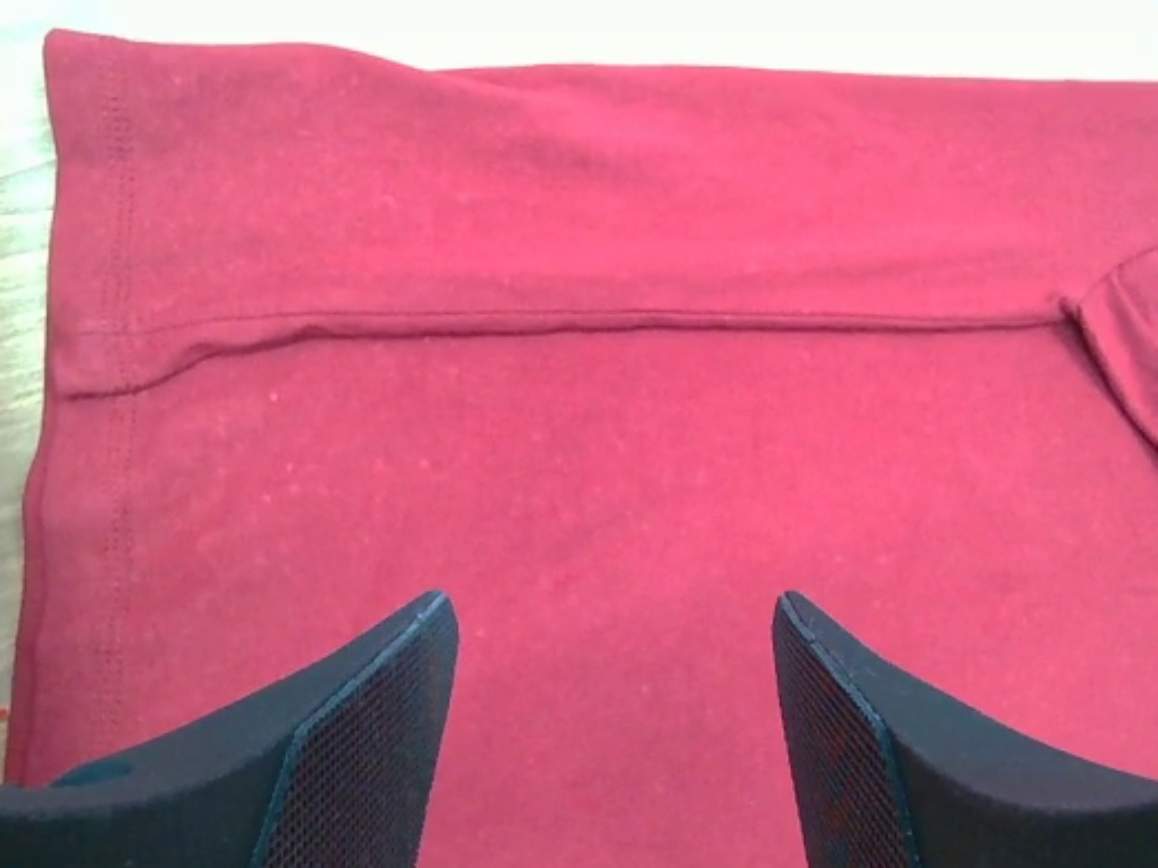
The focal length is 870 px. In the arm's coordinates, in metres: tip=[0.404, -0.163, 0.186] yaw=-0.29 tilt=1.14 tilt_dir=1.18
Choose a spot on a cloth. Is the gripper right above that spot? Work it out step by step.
Cloth: at (587, 350)
Where the gripper would land: (535, 672)
Gap right in the image ≈ 0.016 m
Gap up in the image ≈ 0.121 m
Image right, in the arm's axes = (cos(yaw), sin(yaw)) = (cos(-0.29), sin(-0.29)) = (0.958, -0.286)
Image up, in the arm's axes = (-sin(yaw), cos(yaw)) = (0.286, 0.958)
Move = gap right · image right + gap up · image up = 0.016 · (0.958, -0.286) + 0.121 · (0.286, 0.958) = (0.050, 0.111) m
Goal = tip + move = (0.404, -0.163) + (0.050, 0.111) = (0.454, -0.052) m
Length of the move = √(0.050² + 0.111²) = 0.122 m
Lined up (within 0.02 m)? 0.122 ≥ 0.02, so no
